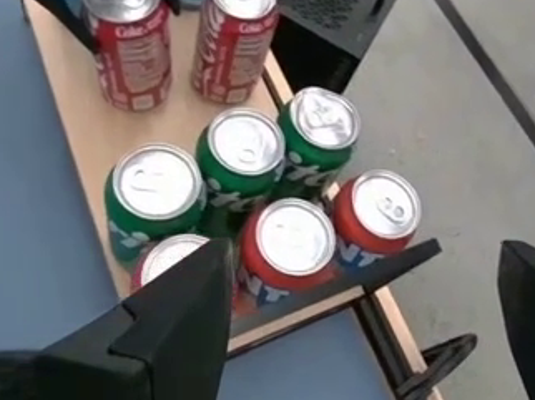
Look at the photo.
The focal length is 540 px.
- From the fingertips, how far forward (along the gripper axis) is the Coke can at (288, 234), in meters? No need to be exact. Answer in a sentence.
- The approach depth from the fingertips to the Coke can at (288, 234) is about 0.23 m.
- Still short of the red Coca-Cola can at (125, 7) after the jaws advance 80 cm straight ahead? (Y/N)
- N
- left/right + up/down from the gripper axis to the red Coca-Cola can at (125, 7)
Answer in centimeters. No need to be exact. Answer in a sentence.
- Aligning the claw with the red Coca-Cola can at (125, 7) in the gripper's own frame takes 16 cm to the left and 3 cm up.
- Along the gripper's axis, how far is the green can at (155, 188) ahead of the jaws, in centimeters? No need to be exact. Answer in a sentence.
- Along the tool axis, the green can at (155, 188) sits beyond the tool tip by 22 cm.
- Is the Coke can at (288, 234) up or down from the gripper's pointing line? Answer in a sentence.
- For pointing at the Coke can at (288, 234), the required vertical shift in the gripper frame is down.
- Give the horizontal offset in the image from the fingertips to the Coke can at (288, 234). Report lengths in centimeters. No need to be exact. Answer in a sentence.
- The side-to-side move that centers the gripper on the Coke can at (288, 234) is 3 cm to the left.
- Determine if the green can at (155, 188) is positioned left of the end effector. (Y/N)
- Y
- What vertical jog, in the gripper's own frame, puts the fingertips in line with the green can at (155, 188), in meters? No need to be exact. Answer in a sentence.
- The gripper's vertical error to the green can at (155, 188), expressed in its own frame, is 0.07 m down.
